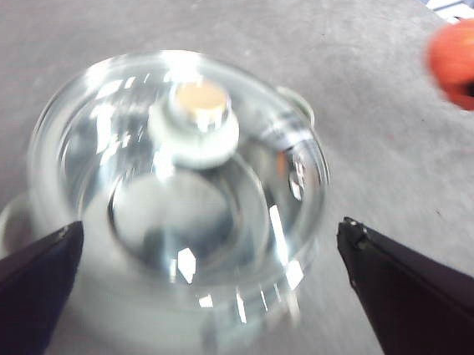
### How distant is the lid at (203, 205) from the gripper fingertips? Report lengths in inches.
approximately 12.1 in

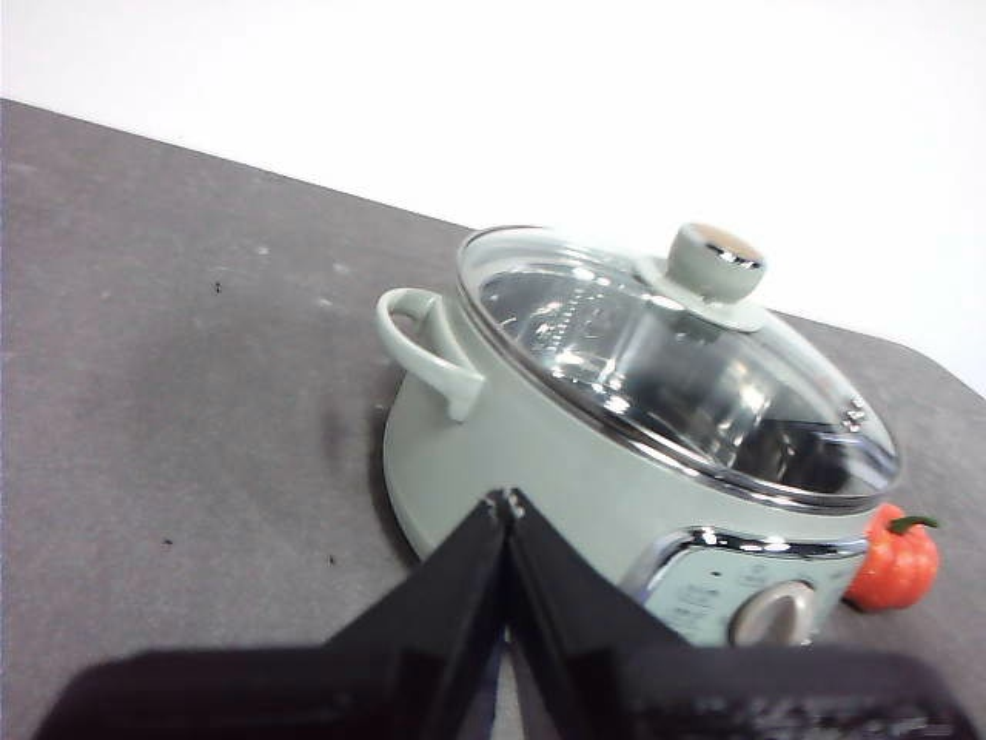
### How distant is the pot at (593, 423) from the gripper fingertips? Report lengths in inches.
approximately 5.2 in

